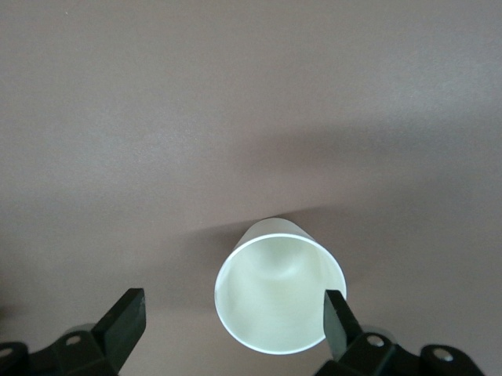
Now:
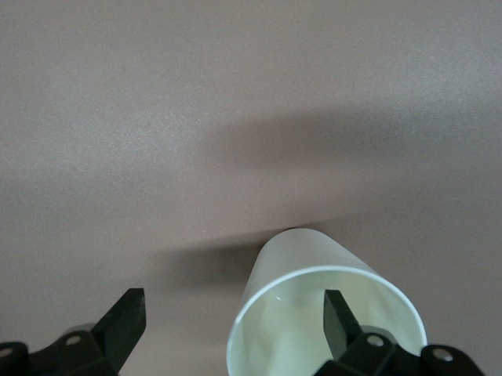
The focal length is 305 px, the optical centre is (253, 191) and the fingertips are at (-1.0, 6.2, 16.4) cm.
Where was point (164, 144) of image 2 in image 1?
[170, 157]
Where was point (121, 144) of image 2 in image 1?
[138, 158]
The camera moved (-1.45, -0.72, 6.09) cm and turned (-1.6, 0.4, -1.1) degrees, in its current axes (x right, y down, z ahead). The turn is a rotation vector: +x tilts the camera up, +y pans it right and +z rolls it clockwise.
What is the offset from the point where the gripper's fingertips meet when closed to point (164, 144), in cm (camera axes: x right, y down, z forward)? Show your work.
In image 1: (170, 157)
Lens distortion: small
With the camera's turn undone = (170, 157) rotated by (1.6, -0.4, 1.1) degrees = (168, 147)
Disparity in x = 168 - 164 = 4 px, too small to triangulate
Depth by eye ≈ 18.4 cm
Right of the camera = (x - centre x) · depth / focal length = (164 - 253) · 18.4 / 305 = -5.4 cm
Down from the camera = (y - centre y) · depth / focal length = (144 - 191) · 18.4 / 305 = -2.8 cm
From the fingertips = (right, down, depth) - fingertips = (-5.4, -2.8, 18.4) - (-1.0, 6.2, 16.4) = (-4.4, -9.0, 2.0) cm
Is that point where the fingertips would close? no
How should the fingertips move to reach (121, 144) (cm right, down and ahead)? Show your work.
In image 1: (138, 158)
Lens distortion: small
With the camera's turn undone = (138, 158) rotated by (1.6, -0.4, 1.1) degrees = (136, 147)
Disparity in x = 136 - 121 = 15 px
Pixels from centre = 136 - 253 = -117 px
Depth = (focal length · move right - pixels from centre · move ahead) / disparity = (305 · (-1.45) - (-117) · 6.09) / 15 = (-442.25 - (-712.53)) / 15 = 270.28 / 15 = 18.0 cm
Right of the camera = (x - centre x) · depth / focal length = (121 - 253) · 18.0 / 305 = -7.8 cm
Down from the camera = (y - centre y) · depth / focal length = (144 - 191) · 18.0 / 305 = -2.8 cm
From the fingertips = (right, down, depth) - fingertips = (-7.8, -2.8, 18.0) - (-1.0, 6.2, 16.4) = (-6.8, -9.0, 1.6) cm
Is that point where the fingertips would close? no
